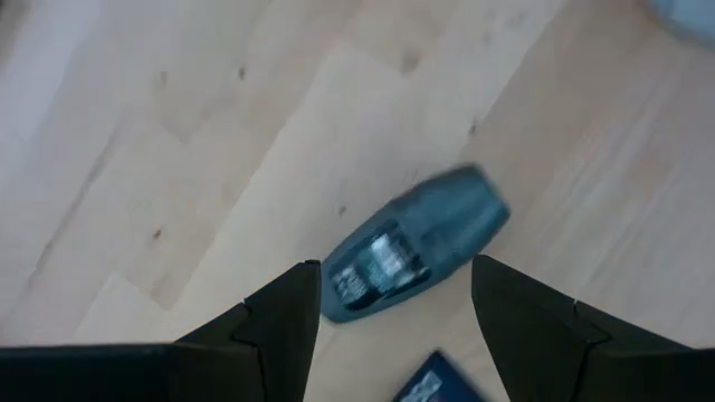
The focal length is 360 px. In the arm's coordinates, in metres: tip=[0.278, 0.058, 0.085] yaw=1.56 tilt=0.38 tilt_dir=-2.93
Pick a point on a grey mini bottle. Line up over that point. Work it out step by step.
Grey mini bottle: at (416, 257)
Spot straight below the gripper: (394, 249)
Gap right in the image ≈ 0.010 m
Gap up in the image ≈ -0.003 m
Image right, in the arm's axes = (cos(yaw), sin(yaw)) = (cos(1.56), sin(1.56)) = (0.011, 1.000)
Image up, in the arm's axes = (-sin(yaw), cos(yaw)) = (-1.000, 0.011)
Move = gap right × image right + gap up × image up = 0.010 × (0.011, 1.000) + (-0.003) × (-1.000, 0.011) = (0.003, 0.010) m
Goal = tip + move = (0.278, 0.058) + (0.003, 0.010) = (0.281, 0.068) m
Length of the move = √(0.003² + 0.010²) = 0.010 m
Lined up before the move (within 0.02 m)? 0.010 < 0.02, so yes
